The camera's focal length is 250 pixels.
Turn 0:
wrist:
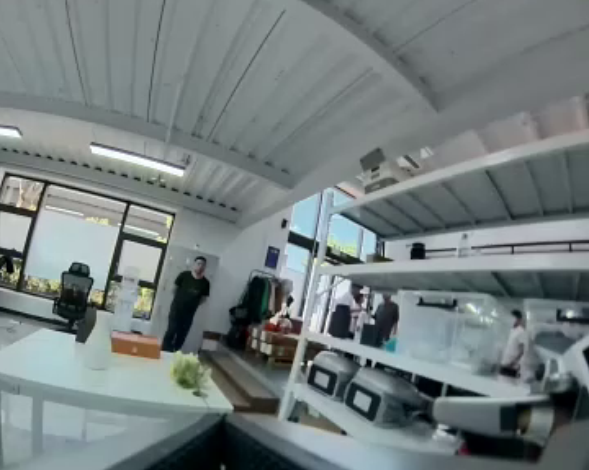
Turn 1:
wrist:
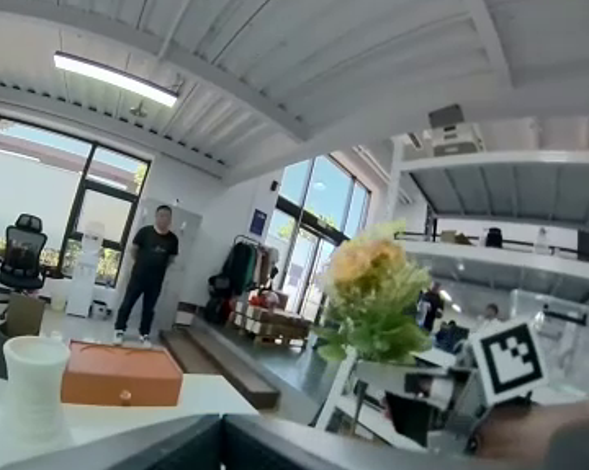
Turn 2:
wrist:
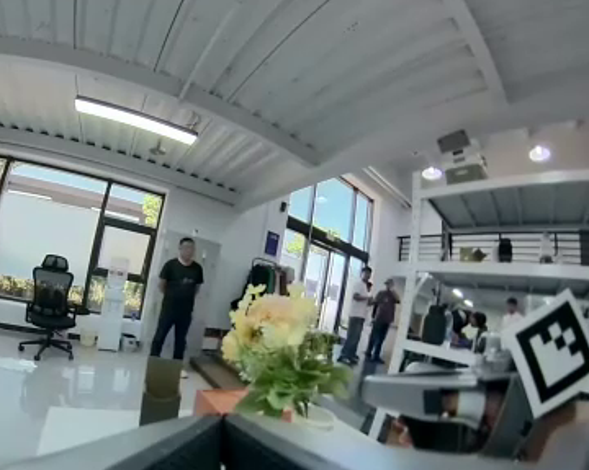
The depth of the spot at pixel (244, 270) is 4.28 m.
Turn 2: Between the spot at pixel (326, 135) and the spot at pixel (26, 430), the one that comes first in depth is the spot at pixel (26, 430).
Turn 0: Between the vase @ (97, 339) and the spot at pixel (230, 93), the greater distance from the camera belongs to the spot at pixel (230, 93).
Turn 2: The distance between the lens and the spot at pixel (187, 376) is 2.33 m.
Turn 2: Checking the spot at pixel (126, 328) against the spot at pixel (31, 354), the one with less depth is the spot at pixel (31, 354).
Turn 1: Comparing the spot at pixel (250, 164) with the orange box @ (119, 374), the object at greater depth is the spot at pixel (250, 164).
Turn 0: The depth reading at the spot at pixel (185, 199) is 4.29 m.
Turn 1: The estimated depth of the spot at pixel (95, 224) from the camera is 2.52 m.
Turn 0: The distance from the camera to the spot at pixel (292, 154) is 2.95 m.
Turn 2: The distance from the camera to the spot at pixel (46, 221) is 2.46 m.
